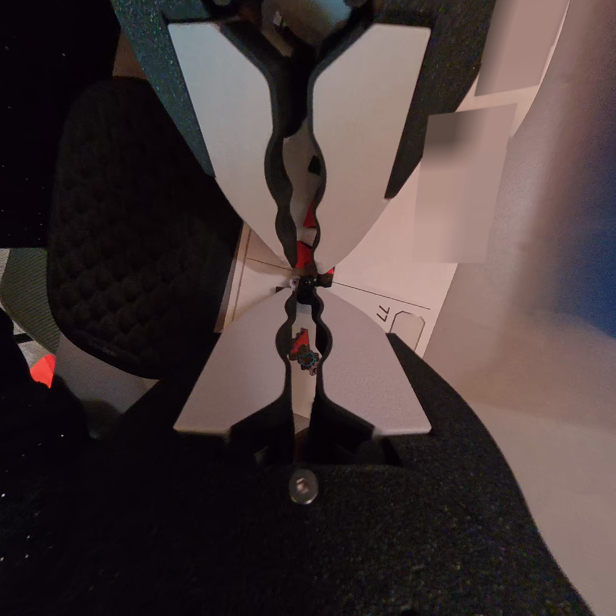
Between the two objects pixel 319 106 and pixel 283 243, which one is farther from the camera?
pixel 283 243

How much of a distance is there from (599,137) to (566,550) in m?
0.22

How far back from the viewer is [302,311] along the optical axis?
164 millimetres

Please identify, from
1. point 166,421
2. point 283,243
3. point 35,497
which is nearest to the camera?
point 166,421

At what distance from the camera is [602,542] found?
0.480ft

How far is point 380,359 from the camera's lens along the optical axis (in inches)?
3.28

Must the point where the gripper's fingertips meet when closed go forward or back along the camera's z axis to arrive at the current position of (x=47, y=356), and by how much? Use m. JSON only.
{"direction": "forward", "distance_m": 0.941}

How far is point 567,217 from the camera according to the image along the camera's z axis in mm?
127

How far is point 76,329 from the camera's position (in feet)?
0.60

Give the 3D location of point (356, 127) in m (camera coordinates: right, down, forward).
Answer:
(0.014, -0.051, 0.074)

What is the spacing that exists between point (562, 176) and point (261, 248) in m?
0.16

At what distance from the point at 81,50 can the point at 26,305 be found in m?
0.25

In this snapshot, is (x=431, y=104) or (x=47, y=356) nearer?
(x=431, y=104)

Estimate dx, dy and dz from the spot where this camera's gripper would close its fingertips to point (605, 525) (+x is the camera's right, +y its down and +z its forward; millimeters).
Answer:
(168, 131, 1)

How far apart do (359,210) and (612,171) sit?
0.426 ft

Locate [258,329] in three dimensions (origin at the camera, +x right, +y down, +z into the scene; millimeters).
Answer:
(-18, 8, 96)

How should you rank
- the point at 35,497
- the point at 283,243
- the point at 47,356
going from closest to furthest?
the point at 283,243, the point at 35,497, the point at 47,356

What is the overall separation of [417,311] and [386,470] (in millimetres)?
113

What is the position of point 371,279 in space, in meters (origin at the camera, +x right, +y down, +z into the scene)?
(0.037, -0.016, 0.152)

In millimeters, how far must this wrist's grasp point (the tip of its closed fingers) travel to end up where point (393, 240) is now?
58

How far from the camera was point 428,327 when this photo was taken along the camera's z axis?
0.490 feet

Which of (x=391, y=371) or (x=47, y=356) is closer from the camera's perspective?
(x=391, y=371)

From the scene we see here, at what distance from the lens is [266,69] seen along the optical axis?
0.07 meters

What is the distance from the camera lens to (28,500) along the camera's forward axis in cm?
14.2

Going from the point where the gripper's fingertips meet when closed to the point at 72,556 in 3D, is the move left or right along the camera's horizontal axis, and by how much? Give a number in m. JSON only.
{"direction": "left", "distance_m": 0.039}

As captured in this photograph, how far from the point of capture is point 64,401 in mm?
207

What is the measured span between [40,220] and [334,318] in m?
0.22
